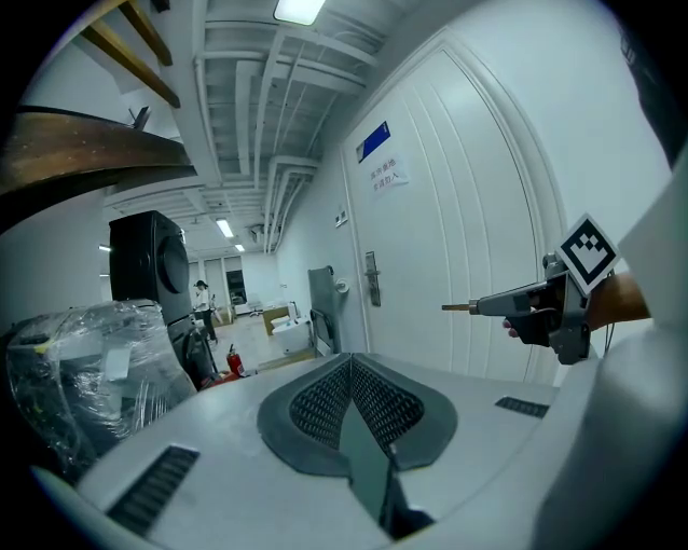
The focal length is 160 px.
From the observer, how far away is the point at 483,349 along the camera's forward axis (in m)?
0.467

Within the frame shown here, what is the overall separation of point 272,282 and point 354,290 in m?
3.674

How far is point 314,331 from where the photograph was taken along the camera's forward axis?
1.675 m

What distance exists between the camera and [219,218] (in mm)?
2403

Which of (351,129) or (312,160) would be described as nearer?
(351,129)

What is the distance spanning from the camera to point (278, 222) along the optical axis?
320.9 cm

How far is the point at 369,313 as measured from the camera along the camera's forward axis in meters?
1.088

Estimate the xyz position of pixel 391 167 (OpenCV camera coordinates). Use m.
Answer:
(0.241, -0.546, 0.720)

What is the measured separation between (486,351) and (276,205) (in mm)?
2839

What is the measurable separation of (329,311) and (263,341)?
276.8 centimetres

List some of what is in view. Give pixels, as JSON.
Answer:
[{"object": "key", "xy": [457, 307]}]

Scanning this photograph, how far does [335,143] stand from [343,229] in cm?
76.1

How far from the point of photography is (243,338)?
135.58 inches

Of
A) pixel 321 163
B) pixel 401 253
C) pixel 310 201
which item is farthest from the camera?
pixel 310 201

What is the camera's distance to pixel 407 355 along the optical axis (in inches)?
32.51

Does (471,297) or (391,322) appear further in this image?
(391,322)

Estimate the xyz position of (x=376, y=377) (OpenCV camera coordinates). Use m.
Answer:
(0.018, 0.056, 0.079)

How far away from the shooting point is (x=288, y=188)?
2.067m
